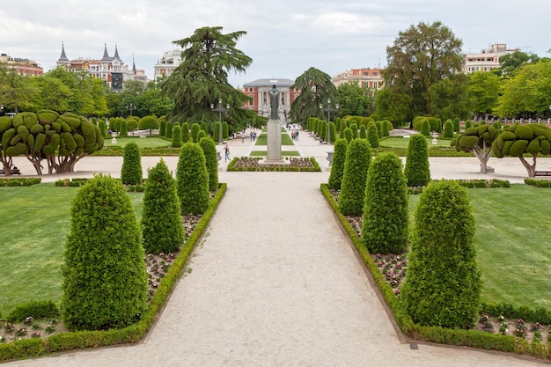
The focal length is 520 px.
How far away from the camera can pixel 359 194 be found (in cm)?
1378

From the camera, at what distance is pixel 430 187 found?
7.13 metres

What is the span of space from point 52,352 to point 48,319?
3.13 feet

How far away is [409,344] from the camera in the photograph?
21.9 ft

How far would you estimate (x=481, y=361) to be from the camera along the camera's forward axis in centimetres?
623

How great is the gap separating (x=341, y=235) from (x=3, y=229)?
8139 mm

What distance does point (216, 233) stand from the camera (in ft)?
40.4

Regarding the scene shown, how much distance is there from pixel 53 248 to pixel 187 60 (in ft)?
124

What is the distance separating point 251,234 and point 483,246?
514 centimetres

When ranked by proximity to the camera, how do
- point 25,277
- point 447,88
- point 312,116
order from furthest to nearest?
point 312,116
point 447,88
point 25,277

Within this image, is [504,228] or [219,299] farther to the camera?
[504,228]

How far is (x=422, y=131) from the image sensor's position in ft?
158

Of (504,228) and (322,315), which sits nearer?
(322,315)

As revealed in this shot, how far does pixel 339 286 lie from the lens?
28.7ft

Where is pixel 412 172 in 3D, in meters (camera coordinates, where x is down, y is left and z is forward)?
(-0.38, -4.98, 18.81)

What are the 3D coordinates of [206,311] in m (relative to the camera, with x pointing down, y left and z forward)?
(1.90, 1.02, 7.64)

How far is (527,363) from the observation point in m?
6.19

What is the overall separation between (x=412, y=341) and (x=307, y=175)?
1553 cm

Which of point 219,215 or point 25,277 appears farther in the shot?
point 219,215

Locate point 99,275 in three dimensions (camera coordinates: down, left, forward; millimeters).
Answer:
(1201, 2304, 6789)

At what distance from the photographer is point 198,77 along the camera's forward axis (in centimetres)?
4638

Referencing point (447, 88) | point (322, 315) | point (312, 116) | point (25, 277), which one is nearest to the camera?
point (322, 315)

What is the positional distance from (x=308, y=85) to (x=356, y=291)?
2289 inches
